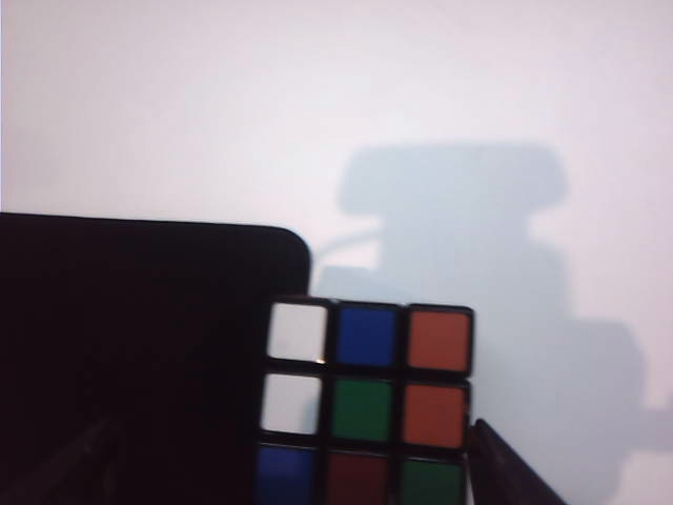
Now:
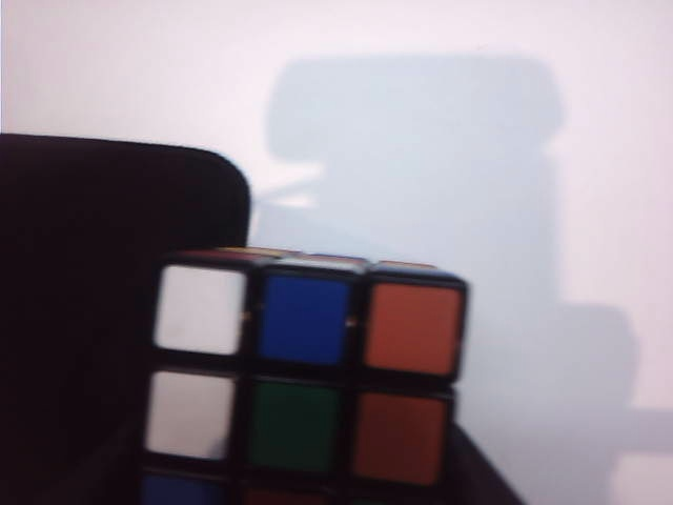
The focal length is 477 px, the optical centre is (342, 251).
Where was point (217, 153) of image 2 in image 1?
[288, 229]
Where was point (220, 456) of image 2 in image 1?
[312, 431]
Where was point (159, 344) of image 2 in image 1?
[270, 355]
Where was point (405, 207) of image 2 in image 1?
[430, 264]
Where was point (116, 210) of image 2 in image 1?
[215, 273]
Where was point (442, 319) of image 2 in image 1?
[457, 333]
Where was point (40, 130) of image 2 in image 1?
[159, 217]
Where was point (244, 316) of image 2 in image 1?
[326, 335]
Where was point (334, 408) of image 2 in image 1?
[388, 396]
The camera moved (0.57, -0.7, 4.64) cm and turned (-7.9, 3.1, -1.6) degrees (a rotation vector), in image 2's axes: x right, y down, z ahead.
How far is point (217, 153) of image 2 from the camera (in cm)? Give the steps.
Same point in image 1: (288, 229)
Lens distortion: small
With the camera's turn undone = (288, 229) rotated by (7.9, -3.1, 1.6) degrees = (262, 160)
Shift in x = 262 - 217 = 45 px
Pixels from centre = 262 - 342 = -80 px
Depth = (focal length * move right - pixels from centre * move ahead) / shift = (477 * 0.57 - (-80) * 4.64) / 45 = (271.89 - (-371.2)) / 45 = 643.09 / 45 = 14.3 cm
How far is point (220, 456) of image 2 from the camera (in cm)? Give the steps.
Same point in image 1: (312, 431)
Lens distortion: small
With the camera's turn undone = (312, 431) rotated by (7.9, -3.1, 1.6) degrees = (284, 359)
Shift in y = 359 - 456 = -97 px
Pixels from centre = 359 - 251 = 108 px
Depth = (focal length * move down - pixels from centre * move ahead) / shift = (477 * (-0.7) - 108 * 4.64) / (-97) = (-333.9 - 501.12) / (-97) = -835.02 / (-97) = 8.6 cm
